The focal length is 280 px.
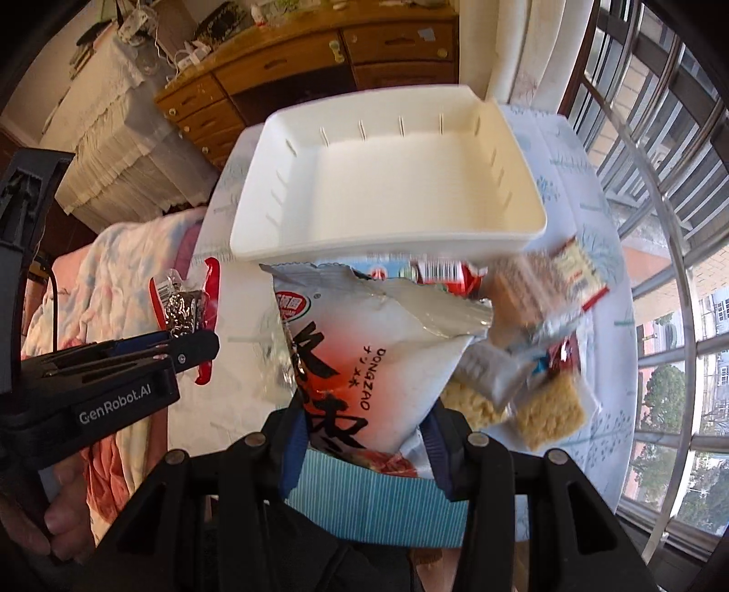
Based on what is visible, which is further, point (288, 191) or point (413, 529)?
point (288, 191)

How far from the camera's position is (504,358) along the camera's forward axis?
0.680 ft

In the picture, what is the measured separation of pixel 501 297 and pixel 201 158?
151.7 centimetres

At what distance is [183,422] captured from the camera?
32.1 centimetres

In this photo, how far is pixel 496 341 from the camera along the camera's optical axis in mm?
261

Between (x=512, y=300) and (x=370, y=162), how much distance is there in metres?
0.271

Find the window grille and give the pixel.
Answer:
(660,227)

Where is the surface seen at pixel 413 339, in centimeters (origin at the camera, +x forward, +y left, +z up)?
(8.7, -1.5, -0.8)

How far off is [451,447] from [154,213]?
1936 mm

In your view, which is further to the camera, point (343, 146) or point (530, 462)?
point (343, 146)

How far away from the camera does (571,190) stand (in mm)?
290

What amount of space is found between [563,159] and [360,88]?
2.479 feet

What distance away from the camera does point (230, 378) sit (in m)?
0.322

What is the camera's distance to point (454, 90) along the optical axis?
0.273 m

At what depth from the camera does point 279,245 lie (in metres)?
0.343

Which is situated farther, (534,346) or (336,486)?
(336,486)

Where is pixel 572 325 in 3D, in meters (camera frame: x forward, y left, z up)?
(0.211, -0.197, -0.012)

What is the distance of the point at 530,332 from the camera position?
218mm
